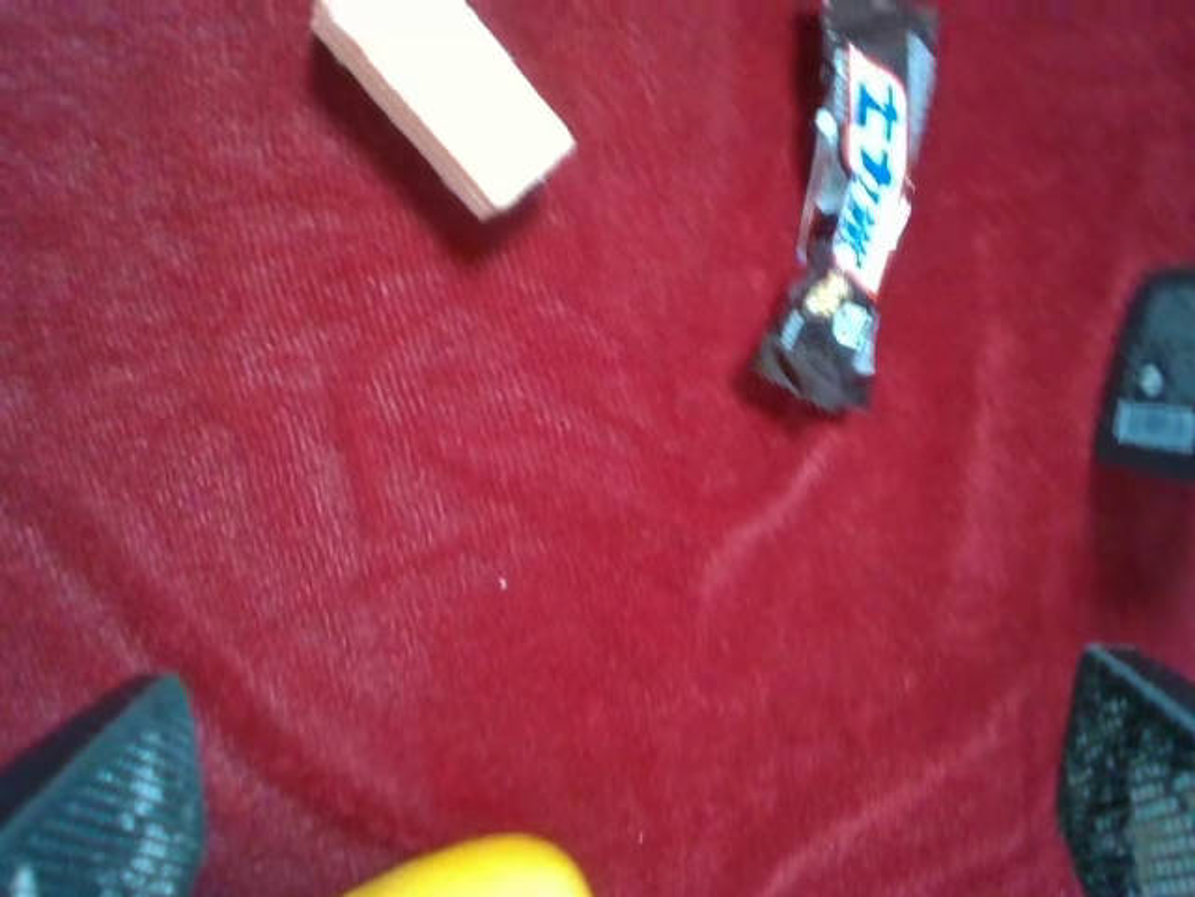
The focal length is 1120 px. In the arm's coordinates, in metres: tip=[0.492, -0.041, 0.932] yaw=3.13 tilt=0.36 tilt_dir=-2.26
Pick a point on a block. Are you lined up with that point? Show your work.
Block: pixel (424, 56)
Spot straight below the gripper: (440, 483)
Gap right in the picture ≈ -0.005 m
Gap up in the picture ≈ 0.109 m
Picture right, in the arm's axes = (cos(yaw), sin(yaw)) = (cos(3.13), sin(3.13)) = (-1.000, 0.012)
Picture up, in the arm's axes = (-sin(yaw), cos(yaw)) = (-0.012, -1.000)
Move = gap right × picture right + gap up × picture up = -0.005 × (-1.000, 0.012) + 0.109 × (-0.012, -1.000) = (0.004, -0.109) m
Target = tip + move = (0.492, -0.041) + (0.004, -0.109) = (0.496, -0.150) m
Distance to move = √(0.004² + (-0.109)²) = 0.109 m
Lined up (within 0.02 m)? 0.109 ≥ 0.02, so no
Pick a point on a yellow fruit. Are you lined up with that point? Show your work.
Yellow fruit: pixel (499, 864)
Spot straight below the gripper: (440, 483)
Gap right in the picture ≈ 0.010 m
Gap up in the picture ≈ -0.095 m
Picture right, in the arm's axes = (cos(yaw), sin(yaw)) = (cos(3.13), sin(3.13)) = (-1.000, 0.012)
Picture up, in the arm's axes = (-sin(yaw), cos(yaw)) = (-0.012, -1.000)
Move = gap right × picture right + gap up × picture up = 0.010 × (-1.000, 0.012) + (-0.095) × (-0.012, -1.000) = (-0.009, 0.095) m
Target = tip + move = (0.492, -0.041) + (-0.009, 0.095) = (0.483, 0.054) m
Distance to move = √((-0.009)² + 0.095²) = 0.095 m
Lined up (within 0.02 m)? 0.095 ≥ 0.02, so no
